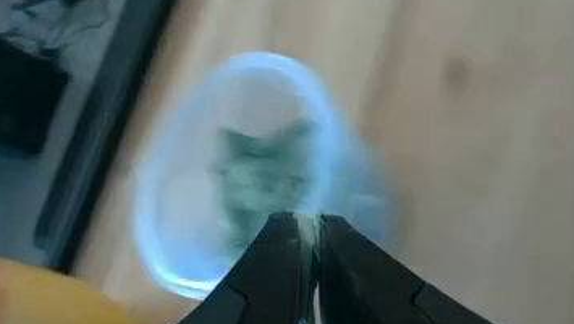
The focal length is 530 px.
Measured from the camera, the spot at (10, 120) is 248.5 cm away.
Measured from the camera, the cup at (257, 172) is 23.9 cm away.
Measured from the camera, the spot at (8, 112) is 248.0 cm away.
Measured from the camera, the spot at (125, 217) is 39.7 cm away.
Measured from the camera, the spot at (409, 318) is 6.6 cm away.
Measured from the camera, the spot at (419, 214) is 25.0 cm away.
